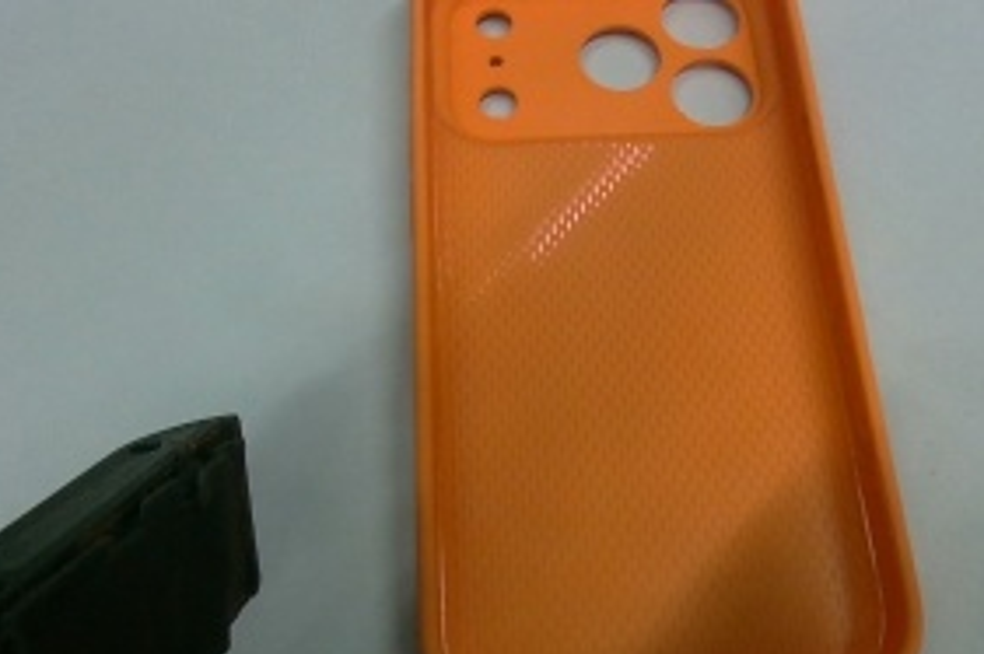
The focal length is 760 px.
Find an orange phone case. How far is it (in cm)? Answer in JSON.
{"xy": [639, 382], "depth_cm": 13.3}
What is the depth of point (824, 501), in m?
0.127
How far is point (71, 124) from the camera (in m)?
0.152
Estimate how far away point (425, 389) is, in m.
0.128
